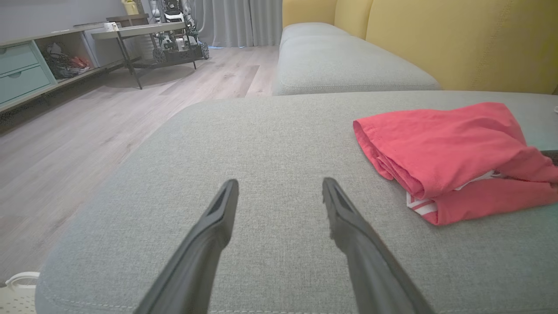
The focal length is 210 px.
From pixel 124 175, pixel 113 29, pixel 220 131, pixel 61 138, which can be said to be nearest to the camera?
pixel 124 175

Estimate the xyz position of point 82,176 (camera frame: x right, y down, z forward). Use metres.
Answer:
(-0.893, 0.122, 0.947)

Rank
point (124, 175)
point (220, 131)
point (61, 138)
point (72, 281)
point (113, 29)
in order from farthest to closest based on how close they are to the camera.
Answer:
point (113, 29), point (61, 138), point (220, 131), point (124, 175), point (72, 281)

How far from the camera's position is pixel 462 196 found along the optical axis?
21.1 centimetres

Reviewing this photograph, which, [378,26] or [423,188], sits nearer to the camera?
[423,188]

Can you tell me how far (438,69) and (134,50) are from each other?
3288 mm

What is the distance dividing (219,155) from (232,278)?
0.176 m

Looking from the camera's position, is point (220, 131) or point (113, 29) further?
point (113, 29)

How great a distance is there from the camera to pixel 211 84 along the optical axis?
187.8 cm

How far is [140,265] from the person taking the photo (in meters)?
0.204

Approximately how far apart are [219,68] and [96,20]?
1457mm

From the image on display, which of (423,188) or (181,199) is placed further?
(181,199)

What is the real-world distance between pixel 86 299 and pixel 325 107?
1.412ft

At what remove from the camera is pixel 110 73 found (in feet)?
8.050

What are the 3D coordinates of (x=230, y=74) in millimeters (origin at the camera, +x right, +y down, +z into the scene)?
(-466, -747, 2111)

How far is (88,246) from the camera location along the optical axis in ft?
0.742

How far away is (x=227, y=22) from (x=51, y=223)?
11.141 ft

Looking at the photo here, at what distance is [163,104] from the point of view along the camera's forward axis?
5.106ft

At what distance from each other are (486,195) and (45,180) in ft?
4.879

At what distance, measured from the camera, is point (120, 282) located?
195mm

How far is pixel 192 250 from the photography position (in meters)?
0.064

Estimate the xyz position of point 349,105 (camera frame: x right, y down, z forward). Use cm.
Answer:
(14.3, -8.8, 42.7)

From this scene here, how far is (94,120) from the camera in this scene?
1.409 meters
